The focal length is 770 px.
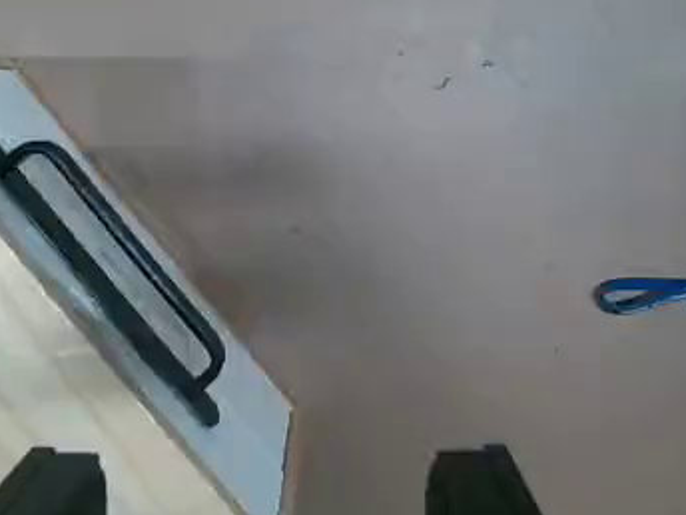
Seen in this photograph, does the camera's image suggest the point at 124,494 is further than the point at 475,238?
No

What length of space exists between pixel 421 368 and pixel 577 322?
0.123 metres

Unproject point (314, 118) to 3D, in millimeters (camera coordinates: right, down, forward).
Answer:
(-21, -102, 562)

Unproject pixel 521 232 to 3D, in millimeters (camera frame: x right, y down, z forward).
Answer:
(132, -19, 578)

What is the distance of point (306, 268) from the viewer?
0.584 metres

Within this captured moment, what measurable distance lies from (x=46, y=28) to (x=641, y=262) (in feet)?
1.549

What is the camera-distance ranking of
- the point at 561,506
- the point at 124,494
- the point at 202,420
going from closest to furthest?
the point at 124,494
the point at 202,420
the point at 561,506

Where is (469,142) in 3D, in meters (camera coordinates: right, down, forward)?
(0.092, -0.084, 0.565)

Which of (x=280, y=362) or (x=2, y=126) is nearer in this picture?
(x=2, y=126)

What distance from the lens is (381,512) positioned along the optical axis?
2.041 feet

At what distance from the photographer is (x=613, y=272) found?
1.916ft

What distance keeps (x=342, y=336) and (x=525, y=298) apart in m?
0.141

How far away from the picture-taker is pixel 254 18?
1.799 feet

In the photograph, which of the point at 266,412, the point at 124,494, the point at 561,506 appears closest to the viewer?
the point at 124,494

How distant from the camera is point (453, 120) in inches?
22.14

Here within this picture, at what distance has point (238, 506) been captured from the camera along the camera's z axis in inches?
15.96

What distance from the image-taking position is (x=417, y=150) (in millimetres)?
567

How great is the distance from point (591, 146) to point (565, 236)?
0.068 meters

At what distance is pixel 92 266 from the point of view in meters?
0.423

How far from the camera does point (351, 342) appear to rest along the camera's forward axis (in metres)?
0.595

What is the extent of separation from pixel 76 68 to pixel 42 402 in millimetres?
276

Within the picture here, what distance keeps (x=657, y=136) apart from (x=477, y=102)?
0.134 meters
